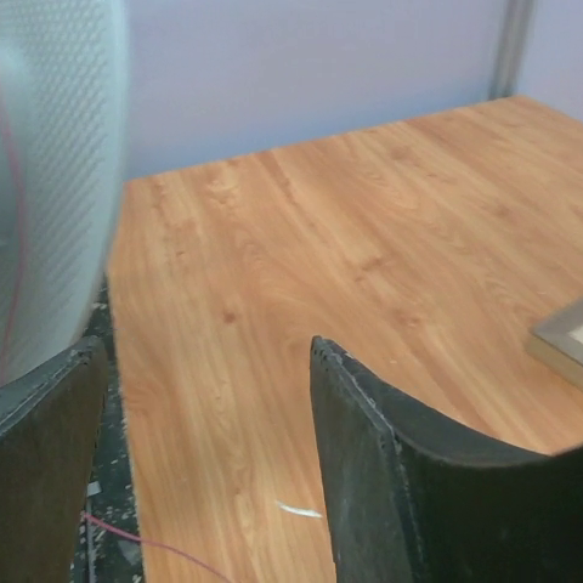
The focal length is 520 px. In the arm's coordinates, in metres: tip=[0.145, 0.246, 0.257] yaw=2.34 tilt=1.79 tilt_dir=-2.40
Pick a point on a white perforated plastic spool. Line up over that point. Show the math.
White perforated plastic spool: at (63, 33)
Where the gripper would land: below the picture
Gap right in the picture: about -0.036 m
Gap up in the picture: about 0.067 m
Picture right, in the arm's axes = (cos(yaw), sin(yaw)) = (cos(2.34), sin(2.34)) = (-0.696, 0.718)
Picture up, in the arm's axes = (-sin(yaw), cos(yaw)) = (-0.718, -0.696)
Move = gap right * picture right + gap up * picture up = -0.036 * (-0.696, 0.718) + 0.067 * (-0.718, -0.696) = (-0.023, -0.072) m
Target = tip + move = (0.145, 0.246) + (-0.023, -0.072) = (0.122, 0.174) m
Distance to move = sqrt((-0.023)^2 + (-0.072)^2) = 0.076 m
Lined up already (within 0.02 m)? 0.076 >= 0.02, so no
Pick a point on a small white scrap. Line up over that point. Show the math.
Small white scrap: at (295, 510)
Where the gripper would land: below the picture
Gap right in the picture: about 0.030 m
Gap up in the picture: about 0.085 m
Picture right, in the arm's axes = (cos(yaw), sin(yaw)) = (cos(2.34), sin(2.34)) = (-0.696, 0.718)
Picture up, in the arm's axes = (-sin(yaw), cos(yaw)) = (-0.718, -0.696)
Move = gap right * picture right + gap up * picture up = 0.030 * (-0.696, 0.718) + 0.085 * (-0.718, -0.696) = (-0.082, -0.038) m
Target = tip + move = (0.145, 0.246) + (-0.082, -0.038) = (0.063, 0.208) m
Distance to move = sqrt((-0.082)^2 + (-0.038)^2) = 0.090 m
Lined up already (within 0.02 m)? 0.090 >= 0.02, so no
